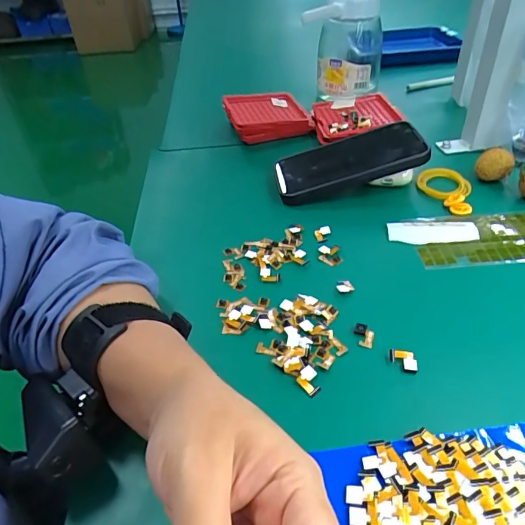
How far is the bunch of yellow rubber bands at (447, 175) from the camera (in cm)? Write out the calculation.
Opposite edges: (415, 184), (470, 184)
Physical size: about 6.1 cm
Size in pixels = 470 - 415 = 55 px
Focal length: about 420 px
Depth = focal length * physical size / size in pixels = 420 * 6.1 / 55 = 46.6 cm
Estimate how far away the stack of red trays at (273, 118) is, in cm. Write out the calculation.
Opposite edges: (228, 119), (311, 115)
Physical size: about 11.2 cm
Size in pixels = sqrt((311 - 228)^2 + (119 - 115)^2) = 83 px
Depth = focal length * physical size / size in pixels = 420 * 11.2 / 83 = 56.7 cm
